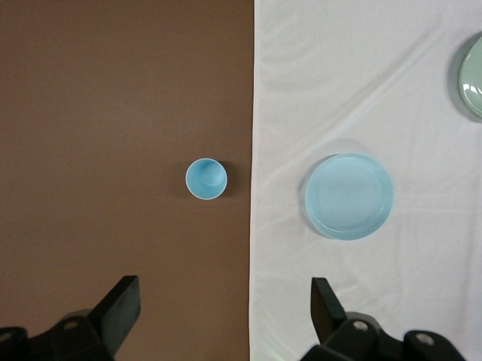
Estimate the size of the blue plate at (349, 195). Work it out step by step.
True span ≈ 18.7 cm
Edges: (305, 196), (393, 196)
Span in pixels = 393 - 305 = 88 px
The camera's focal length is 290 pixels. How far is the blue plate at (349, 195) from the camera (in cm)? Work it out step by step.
Distance from the camera = focal length · true span / span in pixels = 290 · 18.7 / 88 = 61.6 cm
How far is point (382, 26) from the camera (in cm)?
57.8
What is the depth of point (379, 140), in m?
0.607
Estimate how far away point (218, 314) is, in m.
0.663
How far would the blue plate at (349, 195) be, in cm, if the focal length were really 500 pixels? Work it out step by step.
Distance from the camera = focal length · true span / span in pixels = 500 · 18.7 / 88 = 106.2 cm
